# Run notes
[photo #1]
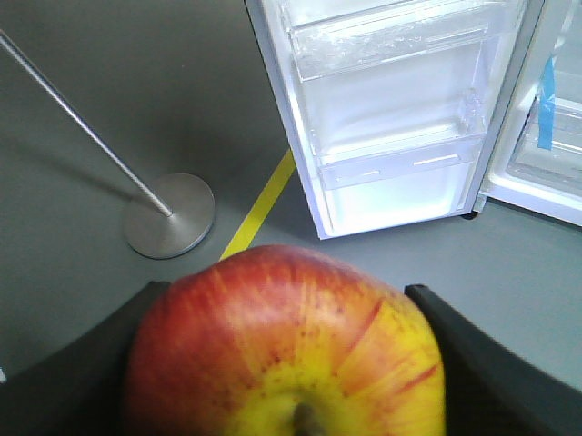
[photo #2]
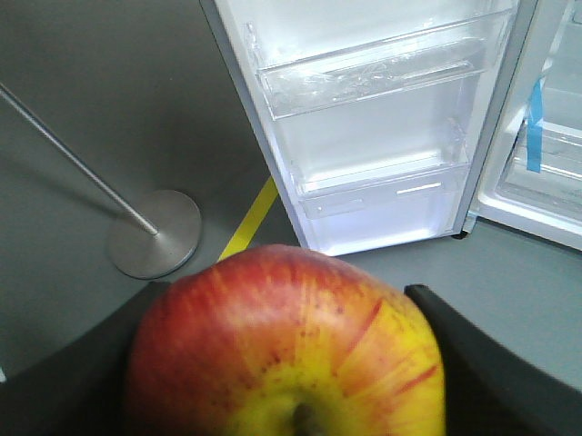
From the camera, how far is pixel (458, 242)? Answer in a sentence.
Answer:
From where the picture was taken, pixel (458, 242) is about 113.6 centimeters away.
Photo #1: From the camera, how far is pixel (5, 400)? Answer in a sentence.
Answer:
The distance between the camera and pixel (5, 400) comes out to 6.7 centimeters.
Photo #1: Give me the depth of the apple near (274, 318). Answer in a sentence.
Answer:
Judging by eye, the apple near (274, 318) is 8.5 centimeters from the camera.
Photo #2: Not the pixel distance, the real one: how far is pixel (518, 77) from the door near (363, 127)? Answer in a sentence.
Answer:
The distance separating pixel (518, 77) and the door near (363, 127) is roughly 23.7 centimeters.
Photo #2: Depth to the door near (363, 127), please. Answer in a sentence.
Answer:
The camera sees the door near (363, 127) at a depth of 70.1 centimeters.
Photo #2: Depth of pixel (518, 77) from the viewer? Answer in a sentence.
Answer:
The camera is separated from pixel (518, 77) by 67.4 centimeters.
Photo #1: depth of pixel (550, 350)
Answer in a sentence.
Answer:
From the lens, pixel (550, 350) is about 97.6 centimeters away.
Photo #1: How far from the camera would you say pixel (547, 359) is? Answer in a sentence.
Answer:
Along the camera's viewing axis, pixel (547, 359) is 97.0 centimeters out.
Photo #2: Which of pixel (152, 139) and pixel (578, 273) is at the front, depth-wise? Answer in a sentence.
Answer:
Depth-wise, of pixel (152, 139) and pixel (578, 273), the nearer is pixel (578, 273).
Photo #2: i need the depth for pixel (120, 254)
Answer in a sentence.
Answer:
Pixel (120, 254) appears at a camera distance of 129.0 centimeters.
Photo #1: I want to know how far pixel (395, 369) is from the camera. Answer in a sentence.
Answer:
The photo places pixel (395, 369) at a depth of 8.5 centimeters.
